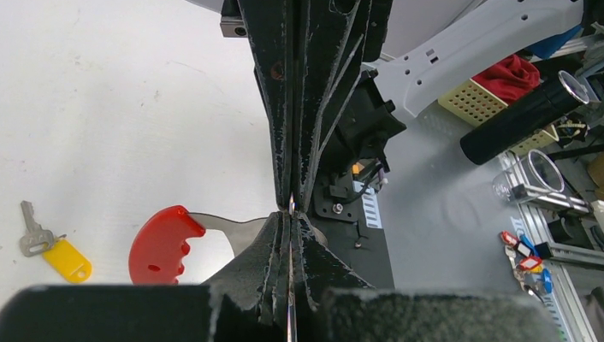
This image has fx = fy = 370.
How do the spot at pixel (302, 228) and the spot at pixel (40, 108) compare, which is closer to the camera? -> The spot at pixel (302, 228) sits closer.
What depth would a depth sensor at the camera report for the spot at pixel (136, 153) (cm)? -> Approximately 41.0 centimeters.
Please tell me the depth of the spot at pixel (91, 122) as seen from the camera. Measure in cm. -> About 40.3 centimeters from the camera.
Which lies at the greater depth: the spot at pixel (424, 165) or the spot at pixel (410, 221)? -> It would be the spot at pixel (424, 165).
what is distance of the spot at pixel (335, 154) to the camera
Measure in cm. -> The camera is 50.3 centimeters from the spot at pixel (335, 154).
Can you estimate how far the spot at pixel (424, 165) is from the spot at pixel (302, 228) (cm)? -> Straight line: 58.9 centimeters.
